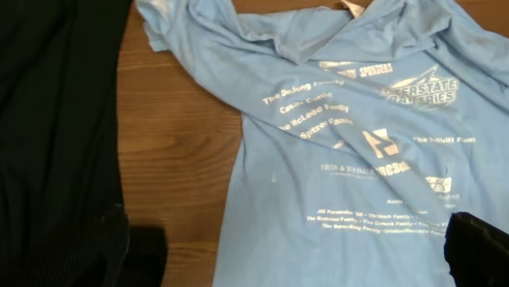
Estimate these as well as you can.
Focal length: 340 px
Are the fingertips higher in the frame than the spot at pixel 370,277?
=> Yes.
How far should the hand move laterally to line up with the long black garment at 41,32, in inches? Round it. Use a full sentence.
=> With respect to the gripper tips, the lateral displacement of the long black garment at 41,32 is 11 in to the left.
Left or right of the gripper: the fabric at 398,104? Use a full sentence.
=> With respect to the fingers, the fabric at 398,104 is located on the right.
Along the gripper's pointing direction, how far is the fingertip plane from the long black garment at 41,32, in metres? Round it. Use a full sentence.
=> Along the tool axis, the long black garment at 41,32 sits beyond the tool tip by 0.31 m.
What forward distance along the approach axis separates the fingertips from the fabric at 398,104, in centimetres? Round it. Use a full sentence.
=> Only counting the approach direction, the fabric at 398,104 is forward of the fingertip plane by 32 cm.
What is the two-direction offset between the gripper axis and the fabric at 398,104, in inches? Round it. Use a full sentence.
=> To line the gripper up with the fabric at 398,104 in its own frame, it should move 6 in to the right and 5 in down.
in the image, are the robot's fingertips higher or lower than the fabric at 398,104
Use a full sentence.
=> In the image, the robot's fingertips appear lower than the fabric at 398,104.
